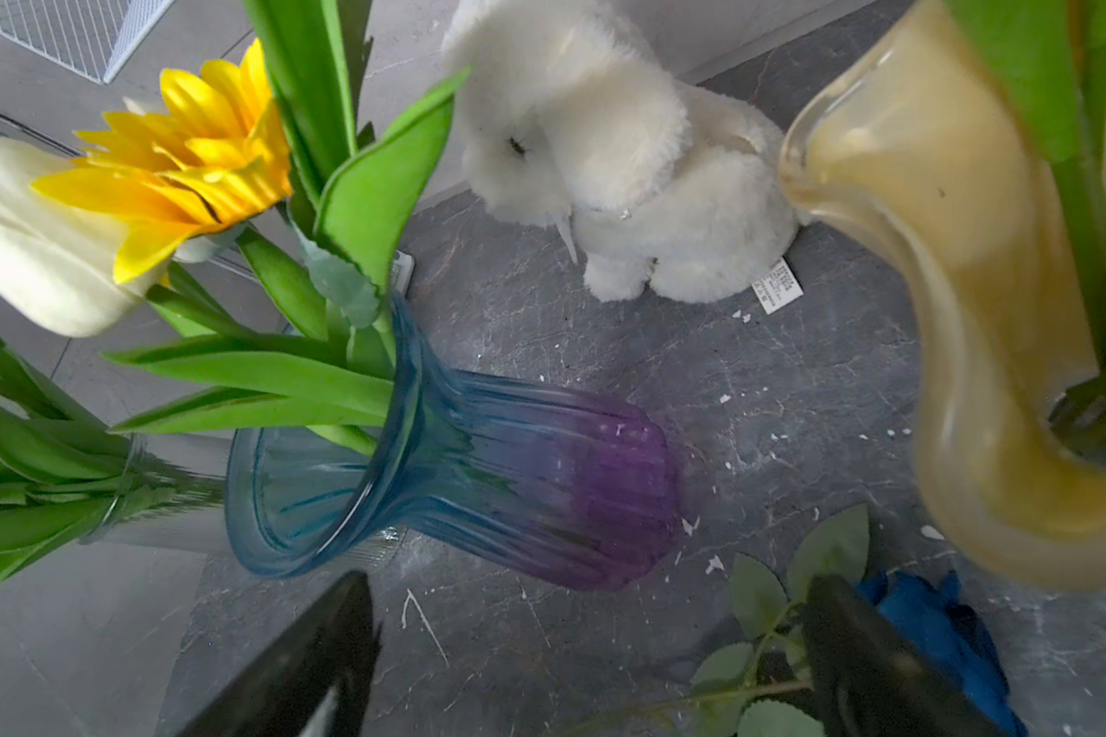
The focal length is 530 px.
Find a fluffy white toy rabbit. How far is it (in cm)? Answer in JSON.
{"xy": [607, 153], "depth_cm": 22.6}
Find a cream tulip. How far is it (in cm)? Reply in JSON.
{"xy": [41, 248], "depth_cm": 11.2}
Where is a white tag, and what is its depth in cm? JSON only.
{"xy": [777, 288], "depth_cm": 34.5}
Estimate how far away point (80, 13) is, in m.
0.369
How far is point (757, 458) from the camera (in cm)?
31.5
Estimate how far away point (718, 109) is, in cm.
29.5
